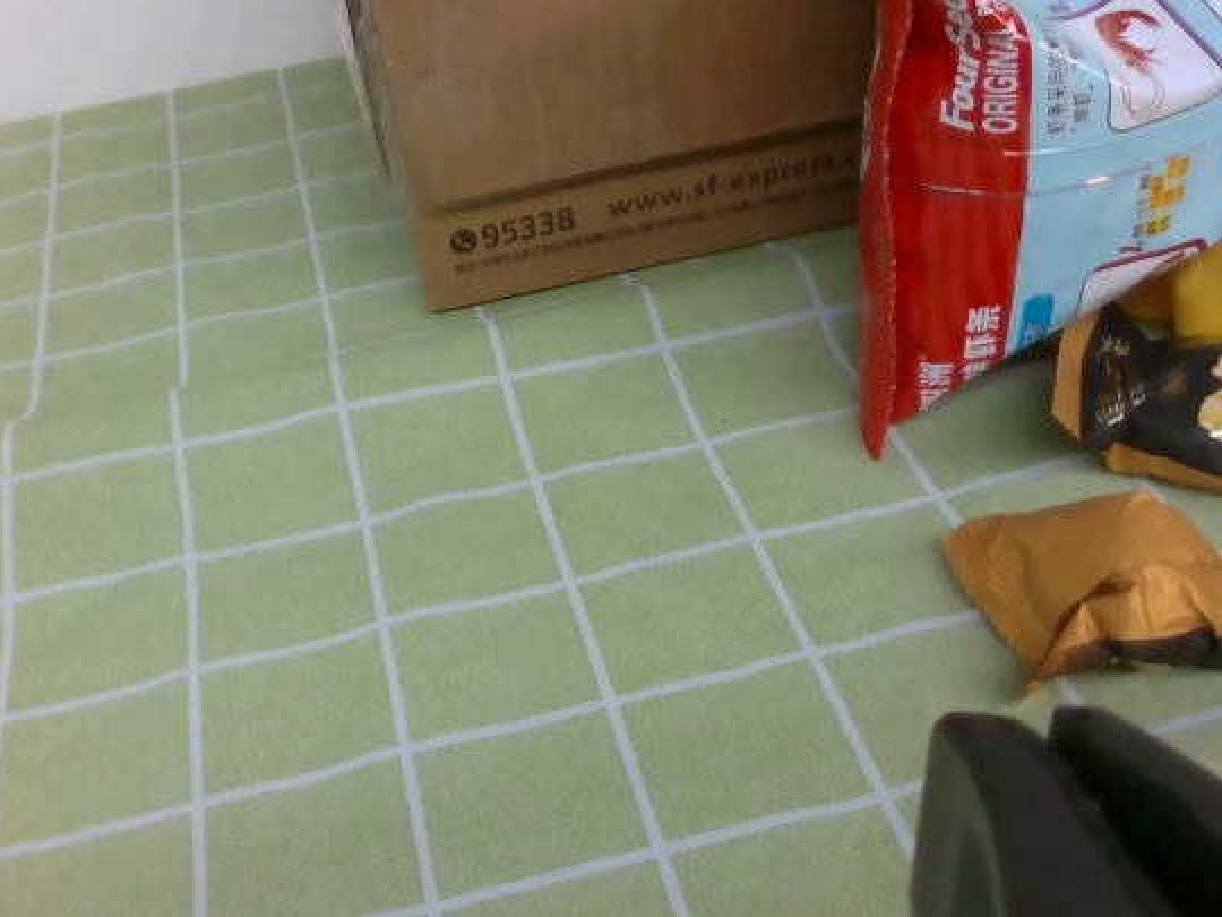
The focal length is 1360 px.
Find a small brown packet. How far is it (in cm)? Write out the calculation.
Pixel: (1098, 585)
Endpoints: (1075, 503), (1095, 667)
Apparent size = sqrt((1095 - 1075)**2 + (667 - 503)**2) = 165 px
Real size ~ 3.6 cm
Depth = focal length * real size / apparent size = 1360 * 3.6 / 165 = 29.7 cm
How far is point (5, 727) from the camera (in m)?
0.333
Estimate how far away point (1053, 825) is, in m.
0.091
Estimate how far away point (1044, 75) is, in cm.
29.8
